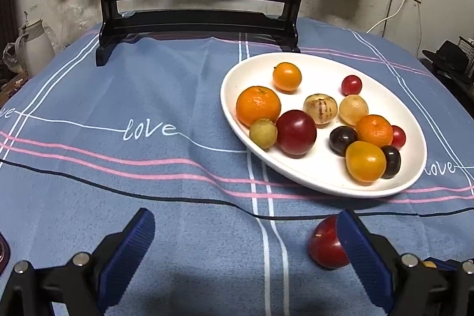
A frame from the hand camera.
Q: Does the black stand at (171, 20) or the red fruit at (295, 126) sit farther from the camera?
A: black stand
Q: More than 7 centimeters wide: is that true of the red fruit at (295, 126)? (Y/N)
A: N
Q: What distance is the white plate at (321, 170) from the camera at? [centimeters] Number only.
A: 22.0
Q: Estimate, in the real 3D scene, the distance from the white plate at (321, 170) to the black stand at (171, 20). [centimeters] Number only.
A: 35.9
